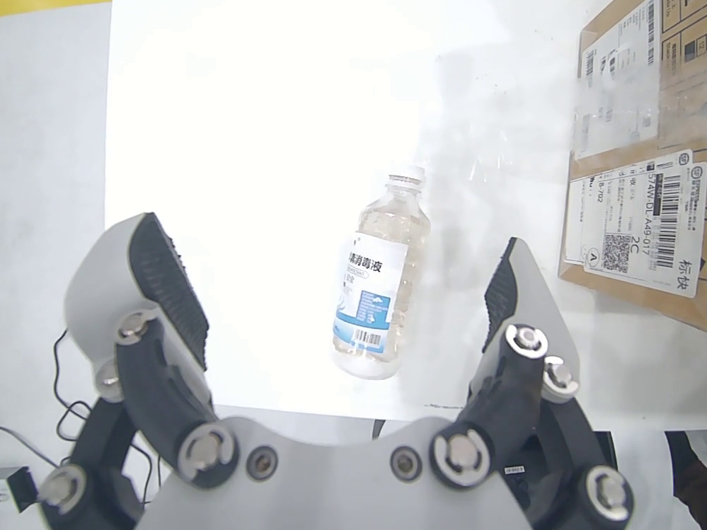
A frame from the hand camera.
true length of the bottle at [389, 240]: 0.180 m.
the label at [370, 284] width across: 0.044 m.
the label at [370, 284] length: 0.090 m.
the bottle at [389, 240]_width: 0.058 m.
